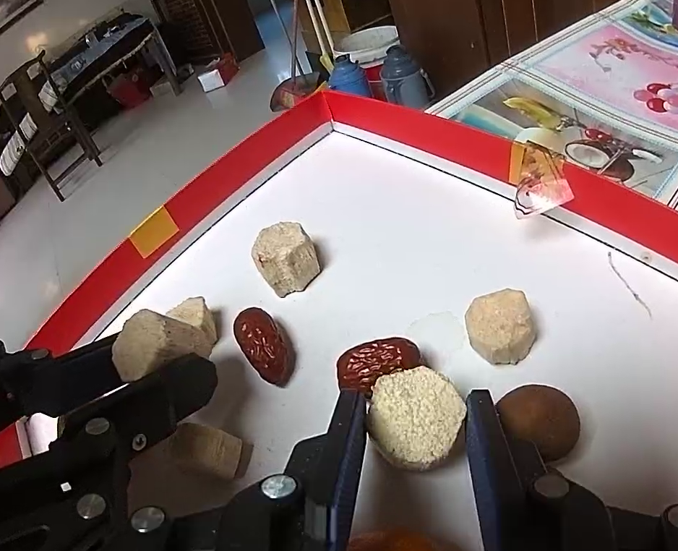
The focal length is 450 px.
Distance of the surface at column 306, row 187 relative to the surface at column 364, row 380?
about 12.7 cm
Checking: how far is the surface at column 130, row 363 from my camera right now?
about 13.1 cm
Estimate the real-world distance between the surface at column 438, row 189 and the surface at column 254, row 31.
about 361.6 cm
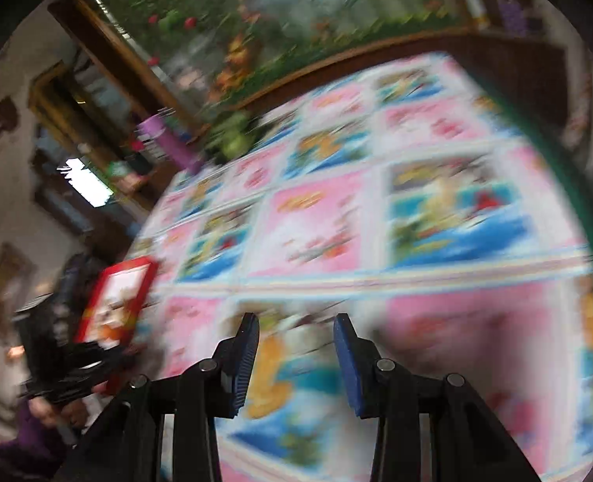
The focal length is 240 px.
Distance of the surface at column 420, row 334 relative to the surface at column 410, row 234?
about 8.0 cm
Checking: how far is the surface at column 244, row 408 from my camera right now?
about 14.9 cm
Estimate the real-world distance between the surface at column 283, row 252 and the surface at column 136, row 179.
about 201.6 cm
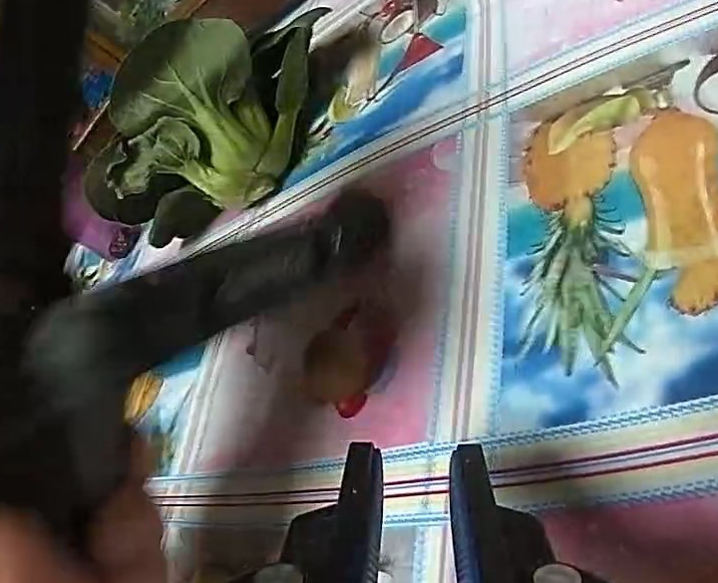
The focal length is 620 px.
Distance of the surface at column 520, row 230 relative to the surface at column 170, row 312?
about 10.7 cm
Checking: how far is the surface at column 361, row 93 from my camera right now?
about 30.9 cm
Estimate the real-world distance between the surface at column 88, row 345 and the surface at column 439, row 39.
about 23.0 cm
